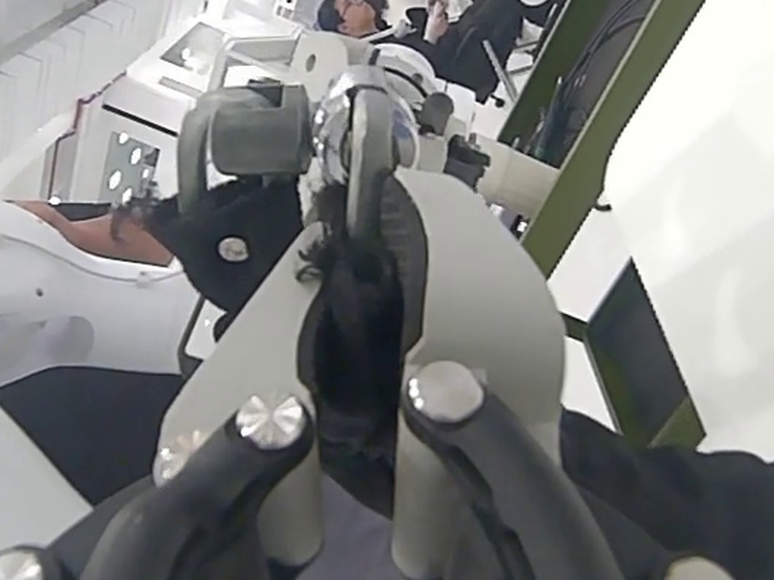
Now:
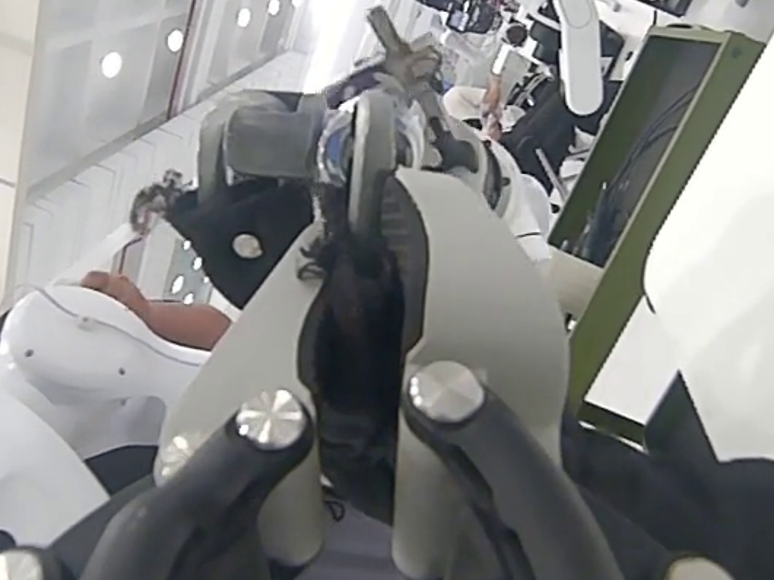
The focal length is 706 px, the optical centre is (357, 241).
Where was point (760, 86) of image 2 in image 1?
out of view
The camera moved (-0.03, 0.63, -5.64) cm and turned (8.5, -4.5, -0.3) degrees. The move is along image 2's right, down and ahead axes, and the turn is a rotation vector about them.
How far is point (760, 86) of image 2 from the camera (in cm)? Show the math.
Match in image 1: out of view, so can't triangulate
Estimated depth ~ 59.2 cm
